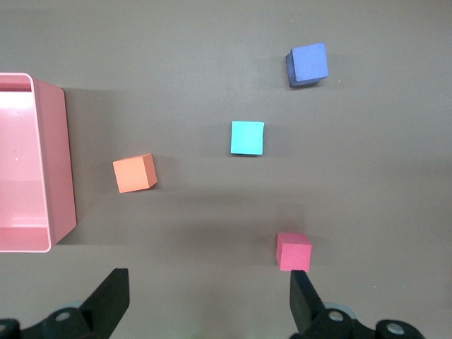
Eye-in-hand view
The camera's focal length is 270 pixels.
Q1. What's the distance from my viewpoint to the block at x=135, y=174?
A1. 516 mm

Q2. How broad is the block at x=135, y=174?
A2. 77 mm

